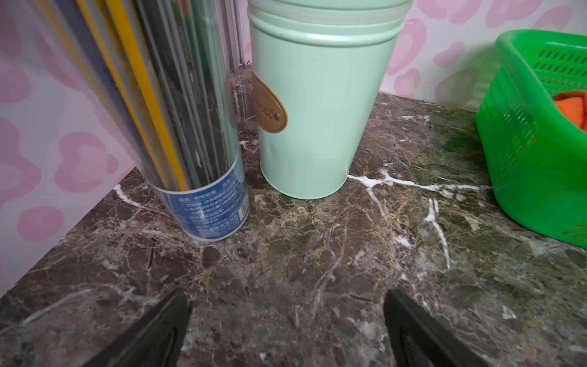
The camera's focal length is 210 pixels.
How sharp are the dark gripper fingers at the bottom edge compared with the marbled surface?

The gripper fingers look blurry, while the marbled surface is in sharper focus.

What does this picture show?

A pale green container, a clear holder of long thin sticks with a blue label, and a bright green basket stand on a dark marbled surface in front of a wall with pink hearts, with dark gripper fingers at the bottom.

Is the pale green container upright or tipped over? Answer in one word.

Upright

Length of the straight line joining the point at column 361, row 313 and the mint pen cup at column 317, row 111 (millimeters)? Just the number.

143

